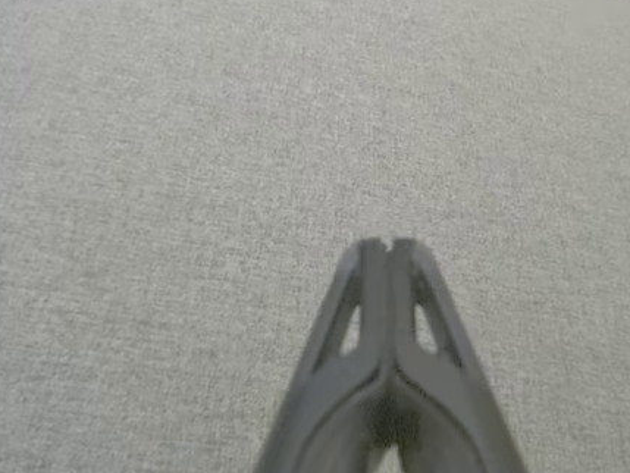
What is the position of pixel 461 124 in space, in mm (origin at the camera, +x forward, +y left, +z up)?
(301, -63, 48)

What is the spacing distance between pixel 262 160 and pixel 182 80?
0.169 feet

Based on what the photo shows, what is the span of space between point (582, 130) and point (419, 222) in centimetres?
11.1

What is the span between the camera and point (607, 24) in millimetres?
412

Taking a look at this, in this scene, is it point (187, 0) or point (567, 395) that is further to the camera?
point (187, 0)

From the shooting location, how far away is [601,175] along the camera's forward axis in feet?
0.976

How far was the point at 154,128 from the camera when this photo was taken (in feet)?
0.866

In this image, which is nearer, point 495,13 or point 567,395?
point 567,395

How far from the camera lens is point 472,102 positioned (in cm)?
31.4

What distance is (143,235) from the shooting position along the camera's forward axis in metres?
0.233

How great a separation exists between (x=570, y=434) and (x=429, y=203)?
0.311 feet

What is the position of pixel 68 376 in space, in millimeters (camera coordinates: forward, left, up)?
(201, 65, -37)

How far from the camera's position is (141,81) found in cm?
28.1

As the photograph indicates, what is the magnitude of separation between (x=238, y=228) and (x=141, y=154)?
45 mm

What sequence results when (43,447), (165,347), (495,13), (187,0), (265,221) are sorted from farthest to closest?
1. (495,13)
2. (187,0)
3. (265,221)
4. (165,347)
5. (43,447)

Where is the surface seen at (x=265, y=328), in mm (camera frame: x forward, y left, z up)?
(220, 15, -27)

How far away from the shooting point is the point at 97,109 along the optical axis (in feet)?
0.873

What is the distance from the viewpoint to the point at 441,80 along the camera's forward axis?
0.320 m

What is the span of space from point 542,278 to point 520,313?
0.064ft

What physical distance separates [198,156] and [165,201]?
0.025m

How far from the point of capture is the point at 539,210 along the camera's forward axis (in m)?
0.276

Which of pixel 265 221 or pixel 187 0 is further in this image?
pixel 187 0

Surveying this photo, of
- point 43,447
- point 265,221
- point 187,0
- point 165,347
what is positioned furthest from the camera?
point 187,0
